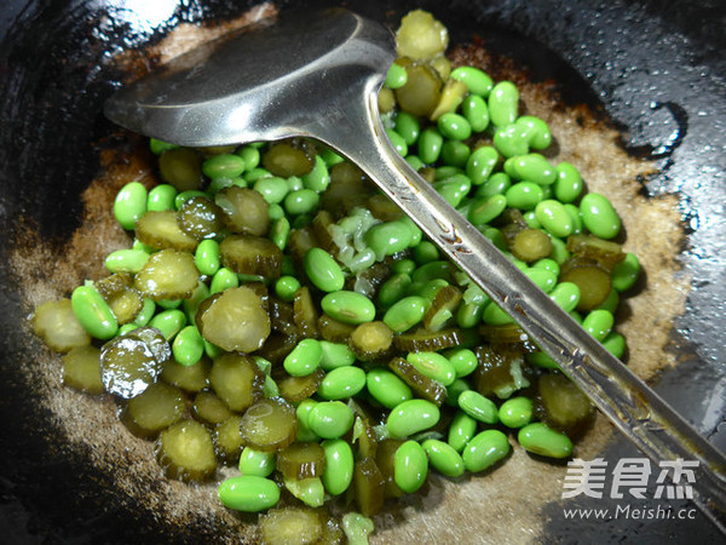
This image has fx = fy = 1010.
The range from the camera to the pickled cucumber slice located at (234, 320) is 299 mm.
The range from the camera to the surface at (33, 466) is 273 mm.
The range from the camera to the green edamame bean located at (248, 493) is 286 mm.
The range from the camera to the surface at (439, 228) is 290 mm.
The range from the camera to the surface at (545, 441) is 302 mm.
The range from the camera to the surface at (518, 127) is 351 mm.
